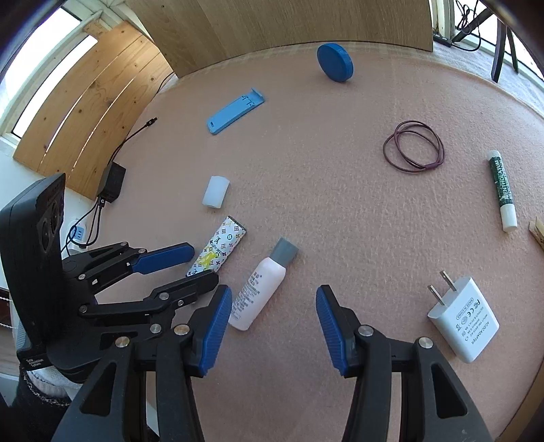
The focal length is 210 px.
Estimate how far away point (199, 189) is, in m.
0.211
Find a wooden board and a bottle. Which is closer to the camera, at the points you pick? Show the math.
Wooden board: at (110, 132), depth ≈ 34.9 cm
Bottle: at (269, 273), depth ≈ 13.7 cm
Depths: 13.7 < 34.9
Closer: bottle
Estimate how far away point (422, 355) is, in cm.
5.4
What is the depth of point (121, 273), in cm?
14.5
